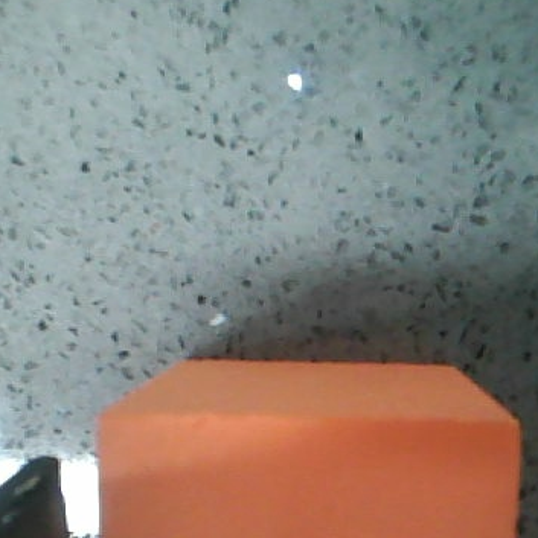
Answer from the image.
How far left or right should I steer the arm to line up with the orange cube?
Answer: 0.003 m to the left or so.
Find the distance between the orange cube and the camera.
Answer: Close to 0.105 m.
